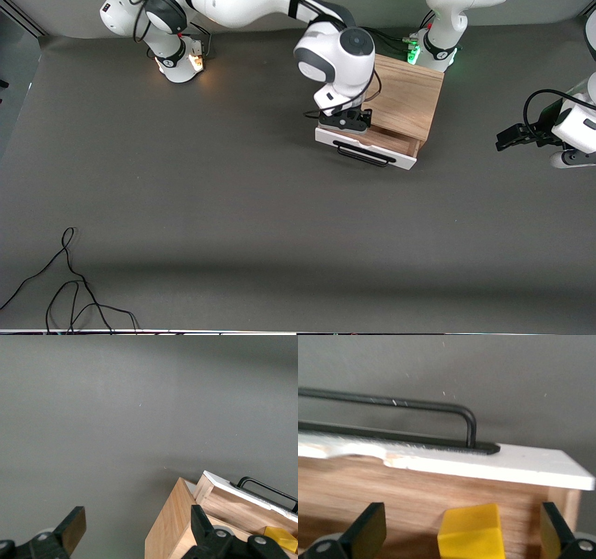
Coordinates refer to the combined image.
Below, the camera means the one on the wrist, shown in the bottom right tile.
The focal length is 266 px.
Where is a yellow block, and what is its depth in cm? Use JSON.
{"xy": [470, 541], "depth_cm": 20.4}
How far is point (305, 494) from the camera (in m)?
0.25
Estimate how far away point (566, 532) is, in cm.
11.7
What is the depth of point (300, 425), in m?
0.22
